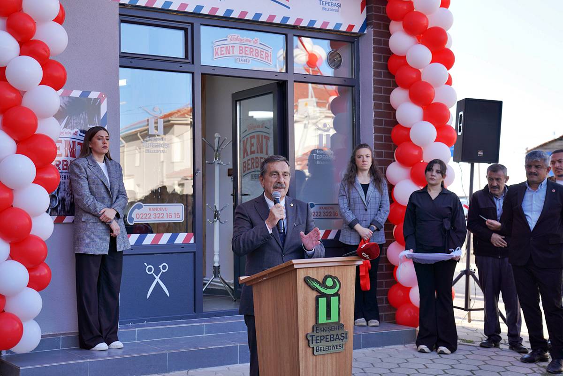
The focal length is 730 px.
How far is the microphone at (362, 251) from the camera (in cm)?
425.0
